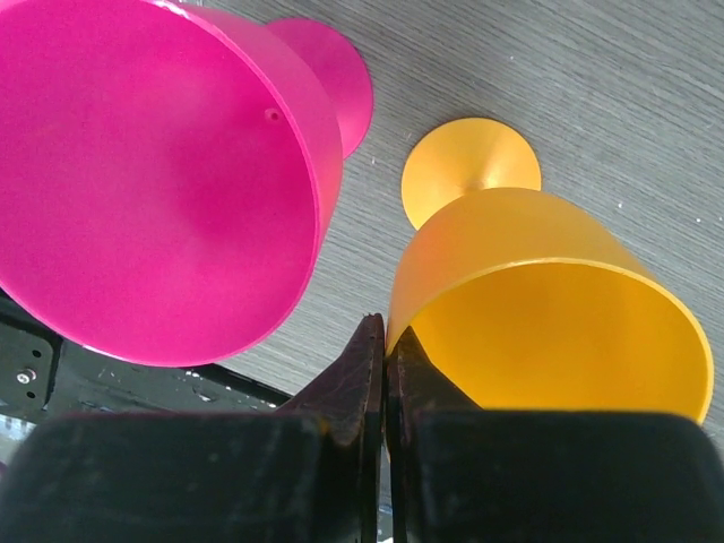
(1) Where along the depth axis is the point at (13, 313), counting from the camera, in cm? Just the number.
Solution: 33.6
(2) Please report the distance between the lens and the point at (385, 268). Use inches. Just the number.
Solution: 11.5
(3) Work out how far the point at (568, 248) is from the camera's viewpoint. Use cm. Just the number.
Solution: 10.0
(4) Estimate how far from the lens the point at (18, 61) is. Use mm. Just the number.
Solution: 106
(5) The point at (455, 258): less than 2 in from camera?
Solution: no
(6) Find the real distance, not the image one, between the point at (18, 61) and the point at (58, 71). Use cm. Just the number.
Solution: 1.1
